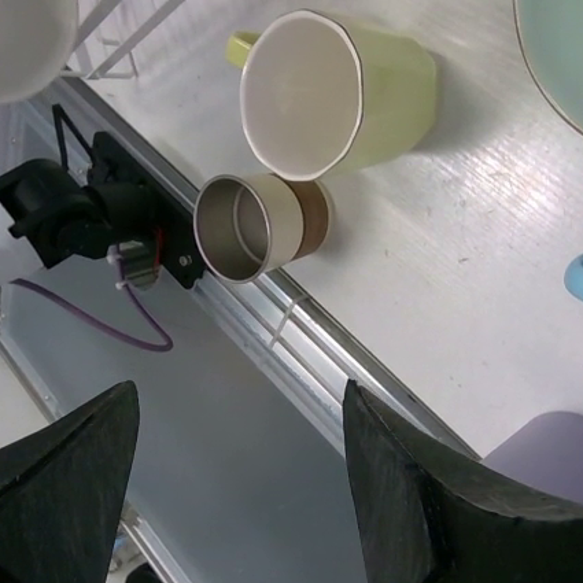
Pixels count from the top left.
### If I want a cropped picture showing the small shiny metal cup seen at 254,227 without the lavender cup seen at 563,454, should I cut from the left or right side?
right

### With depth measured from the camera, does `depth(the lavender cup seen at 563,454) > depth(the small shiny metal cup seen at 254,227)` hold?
no

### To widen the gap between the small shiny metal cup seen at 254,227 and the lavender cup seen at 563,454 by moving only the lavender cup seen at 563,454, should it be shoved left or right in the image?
right

